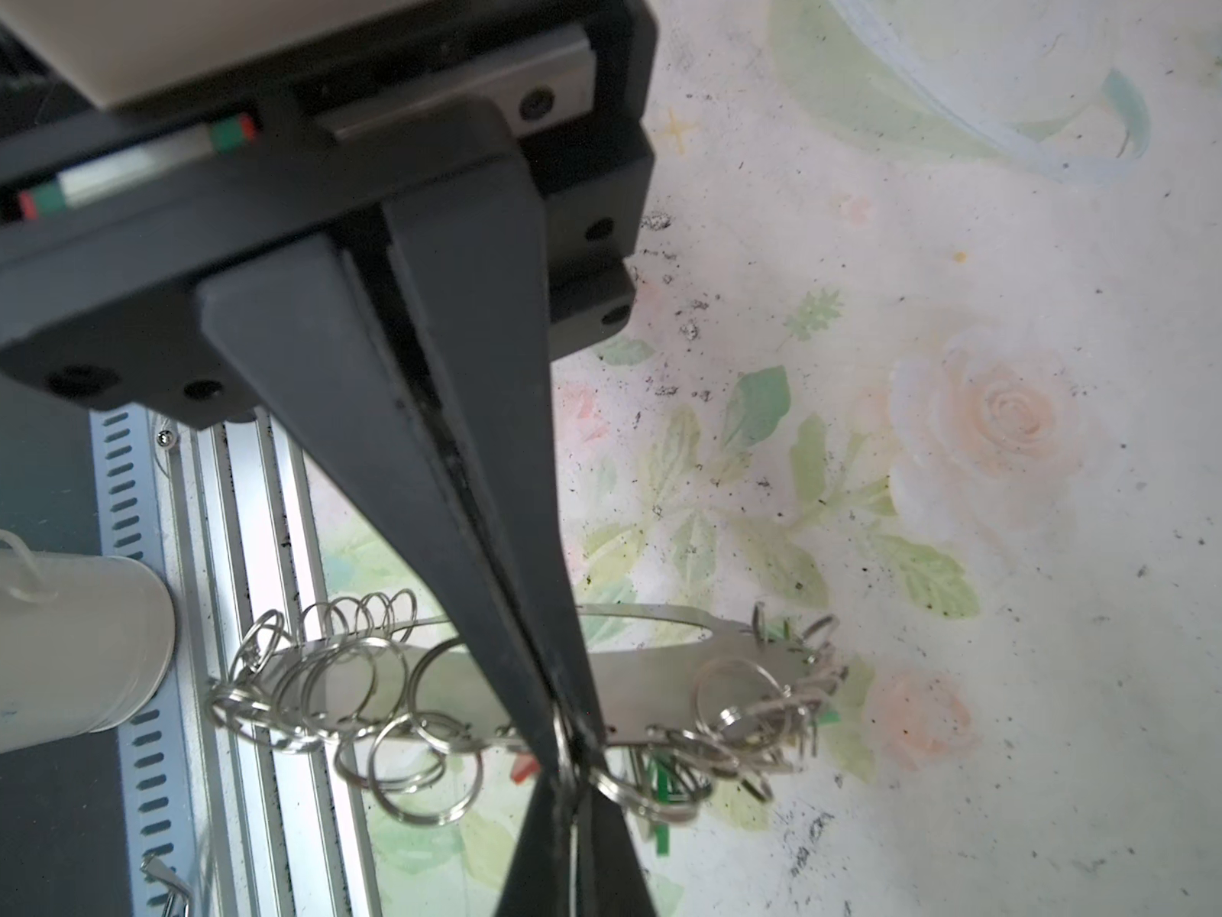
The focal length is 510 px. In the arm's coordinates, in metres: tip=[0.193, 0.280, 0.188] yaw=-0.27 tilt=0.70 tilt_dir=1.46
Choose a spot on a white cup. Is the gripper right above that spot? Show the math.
White cup: pixel (14, 647)
Going straight down, the gripper lands at: (612, 667)
Gap right in the image ≈ -0.250 m
Gap up in the image ≈ 0.016 m
Image right, in the arm's axes = (cos(yaw), sin(yaw)) = (cos(-0.27), sin(-0.27)) = (0.964, -0.267)
Image up, in the arm's axes = (-sin(yaw), cos(yaw)) = (0.267, 0.964)
Move = gap right · image right + gap up · image up = -0.250 · (0.964, -0.267) + 0.016 · (0.267, 0.964) = (-0.237, 0.082) m
New position = tip + move = (0.193, 0.280) + (-0.237, 0.082) = (-0.044, 0.362) m
Length of the move = √((-0.237)² + 0.082²) = 0.251 m
Lined up (within 0.02 m)? 0.251 ≥ 0.02, so no
